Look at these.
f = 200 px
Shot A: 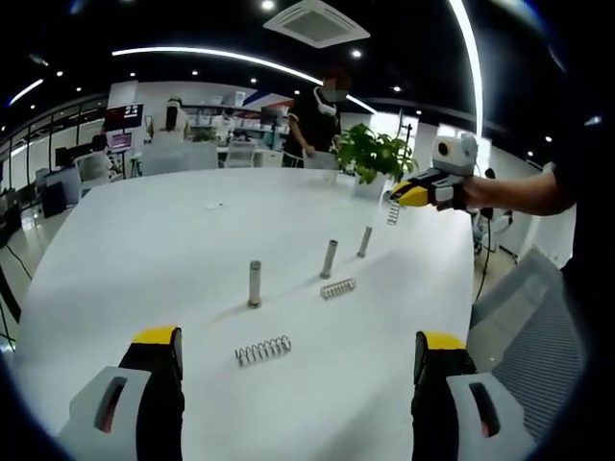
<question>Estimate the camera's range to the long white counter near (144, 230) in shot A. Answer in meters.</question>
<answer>0.319</answer>
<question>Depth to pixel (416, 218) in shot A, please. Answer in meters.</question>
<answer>0.721</answer>
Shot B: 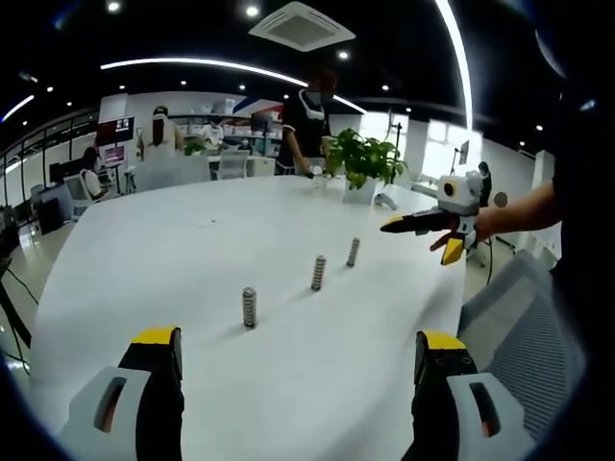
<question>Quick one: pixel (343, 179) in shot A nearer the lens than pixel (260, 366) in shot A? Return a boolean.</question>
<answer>False</answer>
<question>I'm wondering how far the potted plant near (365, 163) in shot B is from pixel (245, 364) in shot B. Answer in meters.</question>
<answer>0.843</answer>
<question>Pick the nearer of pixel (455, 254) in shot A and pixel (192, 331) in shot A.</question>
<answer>pixel (192, 331) in shot A</answer>
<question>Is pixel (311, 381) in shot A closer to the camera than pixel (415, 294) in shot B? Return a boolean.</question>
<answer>True</answer>
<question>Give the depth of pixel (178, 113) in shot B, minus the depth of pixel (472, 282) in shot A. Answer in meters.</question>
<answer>3.126</answer>
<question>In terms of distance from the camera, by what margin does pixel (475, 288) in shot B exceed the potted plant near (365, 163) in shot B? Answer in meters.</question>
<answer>0.807</answer>
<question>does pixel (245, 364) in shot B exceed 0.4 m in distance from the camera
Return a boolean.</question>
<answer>False</answer>
